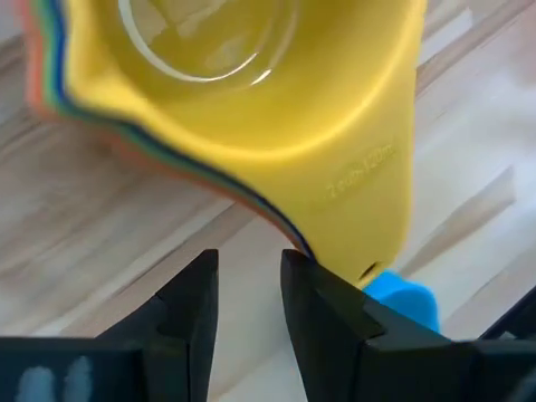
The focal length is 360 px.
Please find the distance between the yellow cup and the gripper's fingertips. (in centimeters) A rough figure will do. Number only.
6
